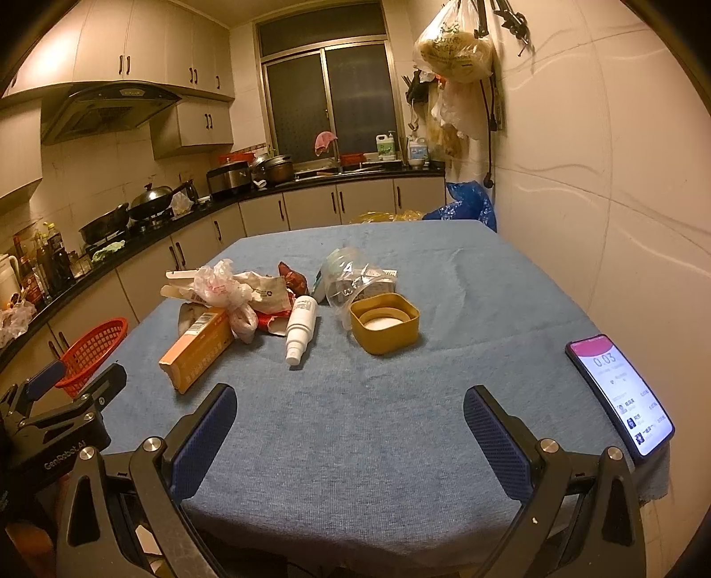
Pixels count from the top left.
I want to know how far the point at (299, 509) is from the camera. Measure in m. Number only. 0.14
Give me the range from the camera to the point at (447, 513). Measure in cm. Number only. 12
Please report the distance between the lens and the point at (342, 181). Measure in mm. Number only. 1571
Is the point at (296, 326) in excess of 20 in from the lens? No.
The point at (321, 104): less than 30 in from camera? No.
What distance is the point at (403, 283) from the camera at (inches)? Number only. 16
